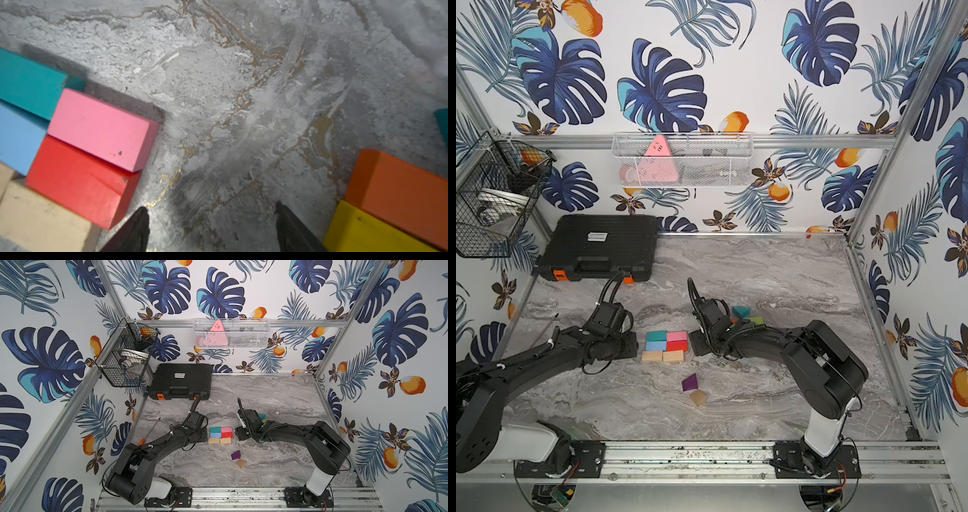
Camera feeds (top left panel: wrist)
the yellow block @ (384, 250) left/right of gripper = right
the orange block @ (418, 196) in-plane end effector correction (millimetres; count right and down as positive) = [99, -14]
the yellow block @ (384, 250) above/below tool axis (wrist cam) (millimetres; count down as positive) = 7
